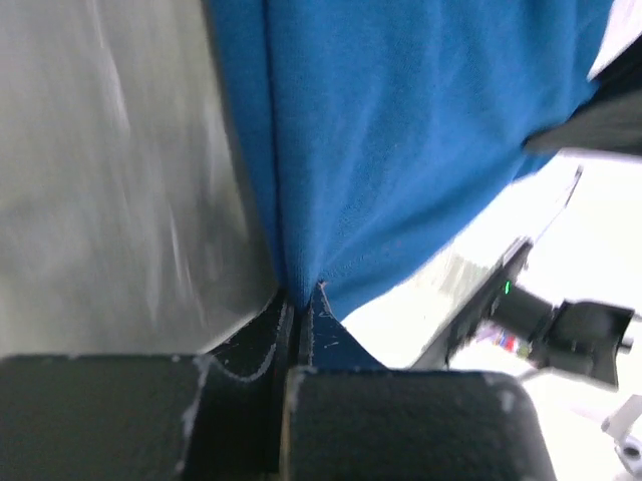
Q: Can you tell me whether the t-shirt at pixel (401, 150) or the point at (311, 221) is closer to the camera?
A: the point at (311, 221)
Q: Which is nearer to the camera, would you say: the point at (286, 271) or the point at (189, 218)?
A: the point at (189, 218)
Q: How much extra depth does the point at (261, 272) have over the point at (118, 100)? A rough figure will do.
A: 6cm
